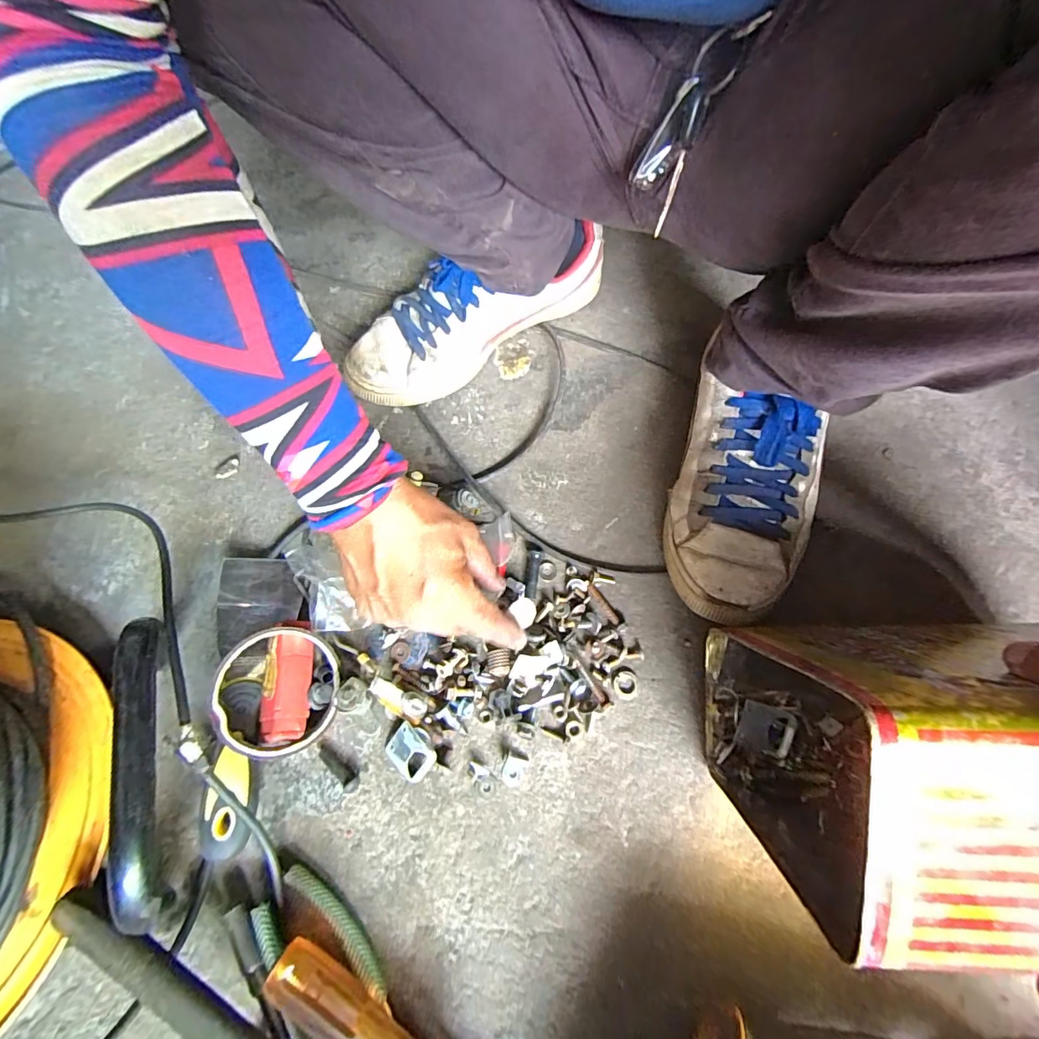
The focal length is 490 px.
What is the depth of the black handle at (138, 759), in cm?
26.8
